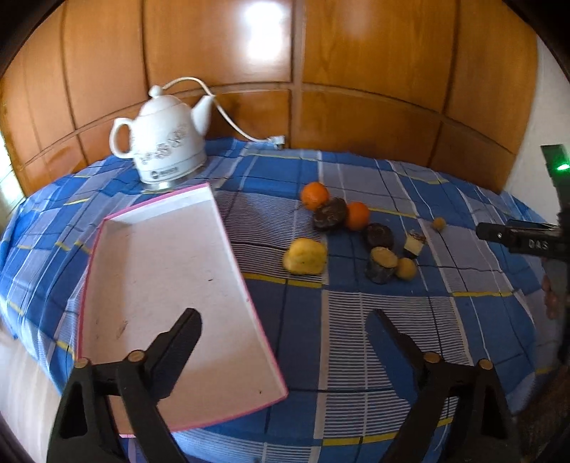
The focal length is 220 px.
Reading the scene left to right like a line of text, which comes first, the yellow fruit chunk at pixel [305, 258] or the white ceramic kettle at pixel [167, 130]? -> The white ceramic kettle.
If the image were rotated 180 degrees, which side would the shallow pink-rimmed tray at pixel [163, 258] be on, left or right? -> Right.
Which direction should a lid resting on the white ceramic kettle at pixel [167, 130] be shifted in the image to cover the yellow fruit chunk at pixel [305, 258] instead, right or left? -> Right.
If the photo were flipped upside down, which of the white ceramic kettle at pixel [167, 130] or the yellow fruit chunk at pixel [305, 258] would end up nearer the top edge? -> The yellow fruit chunk.
